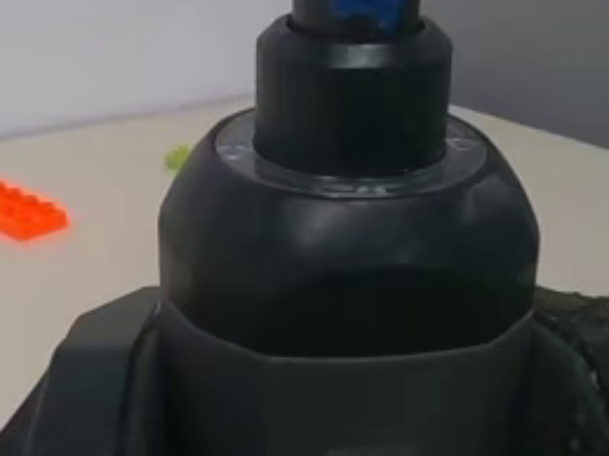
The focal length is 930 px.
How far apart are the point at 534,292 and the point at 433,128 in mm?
23

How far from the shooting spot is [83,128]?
2.209 ft

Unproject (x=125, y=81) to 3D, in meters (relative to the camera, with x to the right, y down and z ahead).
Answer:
(-0.135, -0.111, 0.696)

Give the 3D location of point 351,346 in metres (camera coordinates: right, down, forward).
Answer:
(0.004, 0.009, 0.072)

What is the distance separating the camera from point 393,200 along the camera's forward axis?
0.072m

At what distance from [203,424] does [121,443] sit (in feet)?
0.041

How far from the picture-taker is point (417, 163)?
76mm

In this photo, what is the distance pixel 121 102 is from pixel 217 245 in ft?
2.117

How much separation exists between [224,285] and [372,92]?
0.062 feet

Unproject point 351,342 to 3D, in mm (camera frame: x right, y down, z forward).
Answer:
(4, 9, 72)

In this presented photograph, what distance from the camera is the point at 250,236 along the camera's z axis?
7.3cm

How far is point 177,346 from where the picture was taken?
8.0 centimetres

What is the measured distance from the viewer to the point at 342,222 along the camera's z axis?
0.071 meters

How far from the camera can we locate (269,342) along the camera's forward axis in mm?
73

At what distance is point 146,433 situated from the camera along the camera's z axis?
74mm

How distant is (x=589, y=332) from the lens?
0.079 metres
